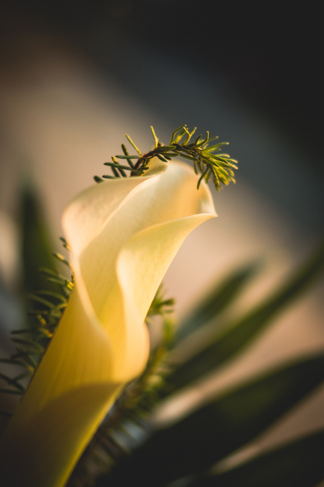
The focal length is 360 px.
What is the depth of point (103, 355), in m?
0.114
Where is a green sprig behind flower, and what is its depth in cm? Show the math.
Location: (177, 150)
Edge pixels: (105, 162), (236, 161)
Size in the image = √((236 − 105)² + (162 − 161)²) = 131 px
Physical size ≈ 4.8 cm
Distance from the camera = focal length × physical size / size in the image = 360 × 4.8 / 131 = 13.2 cm
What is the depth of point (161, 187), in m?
0.136
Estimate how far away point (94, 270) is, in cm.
12.6
